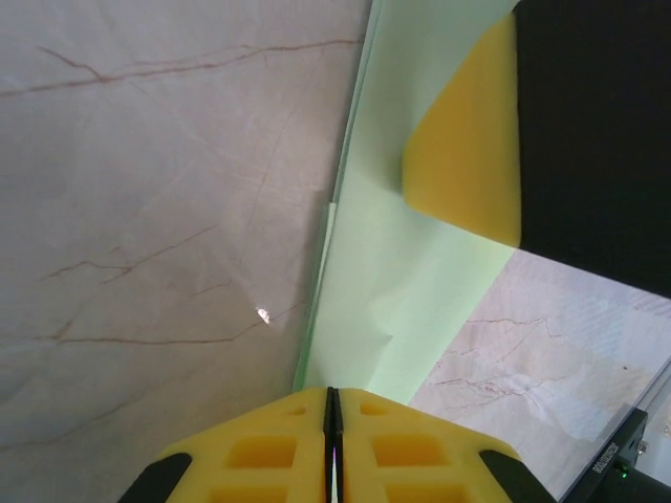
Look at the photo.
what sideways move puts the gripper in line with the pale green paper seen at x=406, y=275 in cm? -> For the pale green paper seen at x=406, y=275: 2.0 cm right.
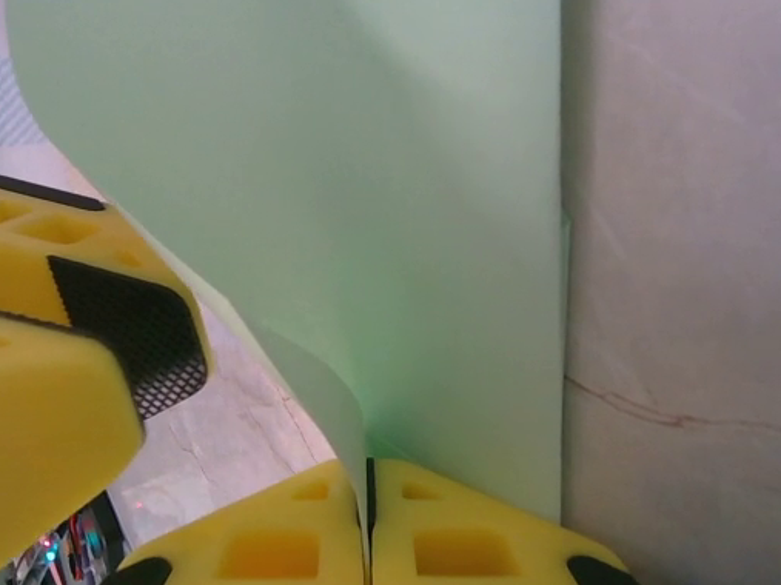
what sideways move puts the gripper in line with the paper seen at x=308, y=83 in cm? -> For the paper seen at x=308, y=83: 0.8 cm left.
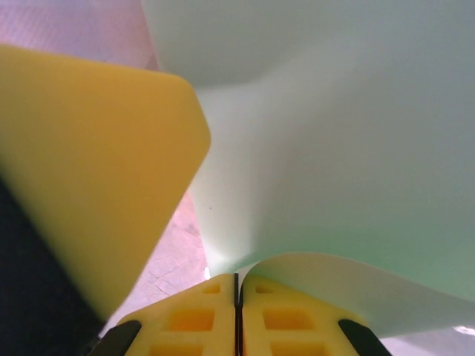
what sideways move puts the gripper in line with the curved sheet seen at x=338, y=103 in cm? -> For the curved sheet seen at x=338, y=103: 2.1 cm right.
